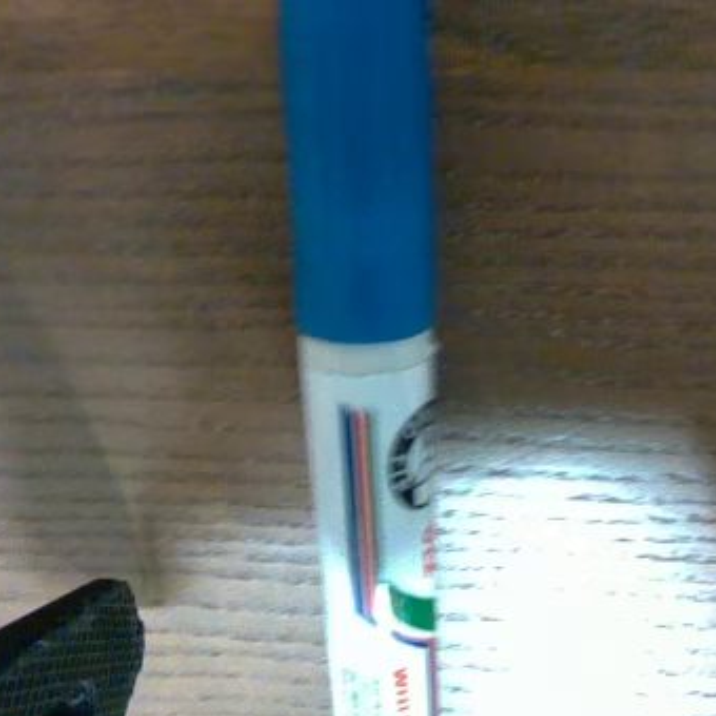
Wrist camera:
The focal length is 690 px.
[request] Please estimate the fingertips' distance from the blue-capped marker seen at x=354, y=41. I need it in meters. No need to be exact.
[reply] The fingertips are 0.07 m from the blue-capped marker seen at x=354, y=41.
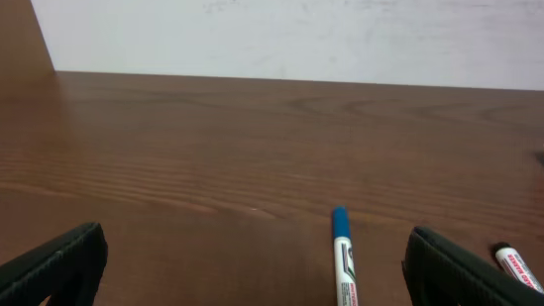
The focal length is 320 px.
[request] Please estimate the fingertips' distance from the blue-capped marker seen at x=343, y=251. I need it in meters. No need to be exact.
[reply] The fingertips are 0.20 m from the blue-capped marker seen at x=343, y=251.
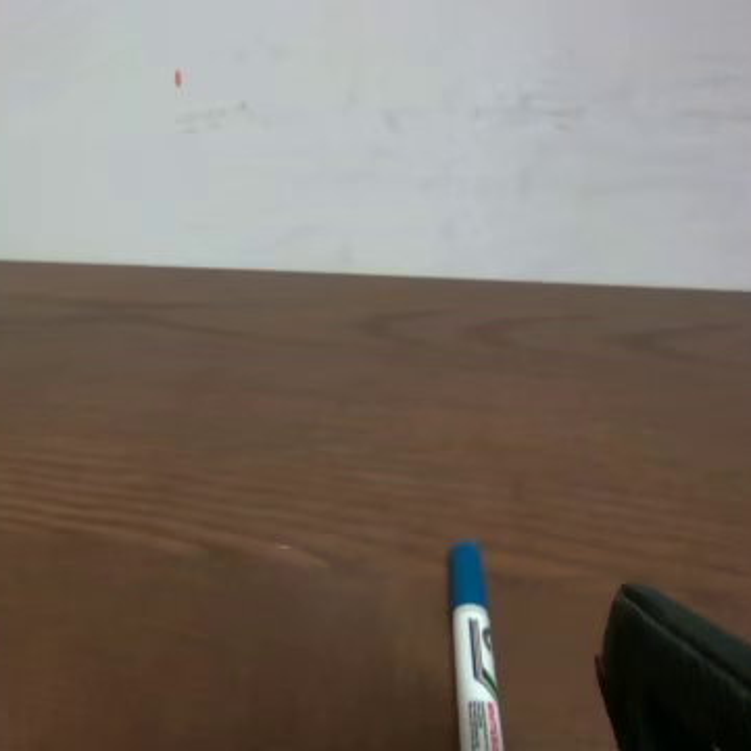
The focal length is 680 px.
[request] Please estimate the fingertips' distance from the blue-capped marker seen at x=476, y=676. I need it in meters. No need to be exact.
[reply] The fingertips are 0.19 m from the blue-capped marker seen at x=476, y=676.
